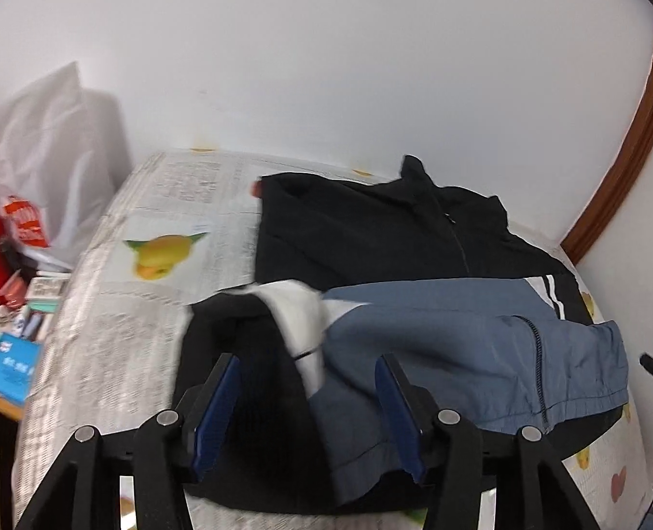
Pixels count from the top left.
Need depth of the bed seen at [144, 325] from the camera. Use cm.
The bed seen at [144, 325] sits about 19.7 cm away.

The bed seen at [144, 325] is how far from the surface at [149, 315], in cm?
Best guess: 1.1 cm.

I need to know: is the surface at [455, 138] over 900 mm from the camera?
no

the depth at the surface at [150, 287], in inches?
Maybe 8.7 in.

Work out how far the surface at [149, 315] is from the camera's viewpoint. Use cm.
It's about 20.4 cm away.

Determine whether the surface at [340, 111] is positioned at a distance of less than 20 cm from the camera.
no

